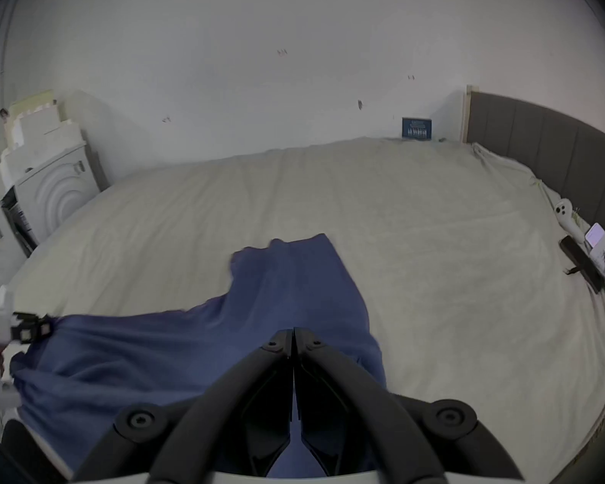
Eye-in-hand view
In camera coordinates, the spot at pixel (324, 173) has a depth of 22.9 inches.
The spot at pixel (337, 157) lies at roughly 27.3 inches from the camera.
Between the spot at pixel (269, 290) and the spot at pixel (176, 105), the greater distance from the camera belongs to the spot at pixel (176, 105).
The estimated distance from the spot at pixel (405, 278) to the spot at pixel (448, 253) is 3.9 inches.
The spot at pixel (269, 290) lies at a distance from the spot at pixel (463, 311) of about 9.8 inches.
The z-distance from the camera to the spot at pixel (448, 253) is 11.6 inches.
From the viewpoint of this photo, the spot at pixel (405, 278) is 10.7 inches away.
